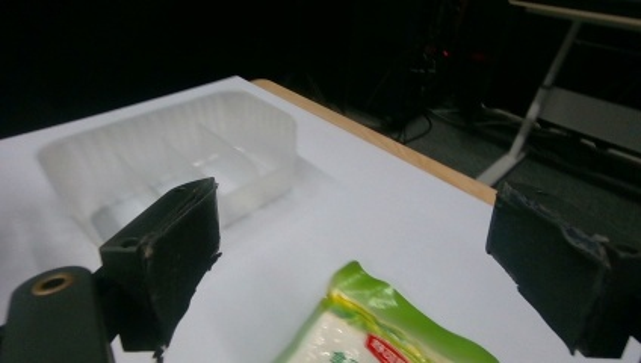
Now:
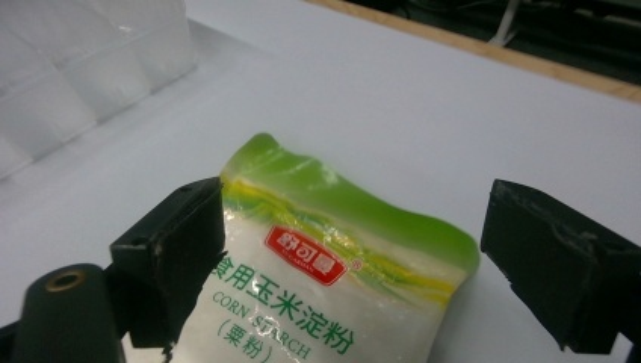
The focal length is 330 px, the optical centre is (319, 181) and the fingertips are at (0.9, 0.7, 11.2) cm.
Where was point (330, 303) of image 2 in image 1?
out of view
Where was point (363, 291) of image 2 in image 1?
out of view
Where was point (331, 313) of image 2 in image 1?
out of view
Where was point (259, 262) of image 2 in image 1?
[362, 359]
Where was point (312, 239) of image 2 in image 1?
[392, 347]
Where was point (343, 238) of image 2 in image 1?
[412, 348]
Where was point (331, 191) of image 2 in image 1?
[400, 310]
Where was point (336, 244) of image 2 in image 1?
[408, 352]
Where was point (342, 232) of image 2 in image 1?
[411, 344]
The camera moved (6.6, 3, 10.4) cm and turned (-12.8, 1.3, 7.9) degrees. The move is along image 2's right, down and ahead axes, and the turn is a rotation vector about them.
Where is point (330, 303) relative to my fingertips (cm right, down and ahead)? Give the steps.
In image 1: out of view, so can't triangulate
Depth ≈ 13.7 cm
Right of the camera = (x − centre x) × depth ÷ focal length = (330 − 319) × 13.7 ÷ 330 = 0.5 cm
Down from the camera = (y − centre y) × depth ÷ focal length = (303 − 181) × 13.7 ÷ 330 = 5.1 cm
From the fingertips = (right, down, depth) − fingertips = (0.5, 5.1, 13.7) − (0.9, 0.7, 11.2) = (-0.4, 4.4, 2.5) cm
Between the fingers? no
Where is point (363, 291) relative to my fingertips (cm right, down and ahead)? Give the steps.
In image 1: out of view, so can't triangulate
Depth ≈ 14.1 cm
Right of the camera = (x − centre x) × depth ÷ focal length = (363 − 319) × 14.1 ÷ 330 = 1.9 cm
Down from the camera = (y − centre y) × depth ÷ focal length = (291 − 181) × 14.1 ÷ 330 = 4.7 cm
From the fingertips = (right, down, depth) − fingertips = (1.9, 4.7, 14.1) − (0.9, 0.7, 11.2) = (1.0, 4.0, 2.9) cm
Between the fingers? no
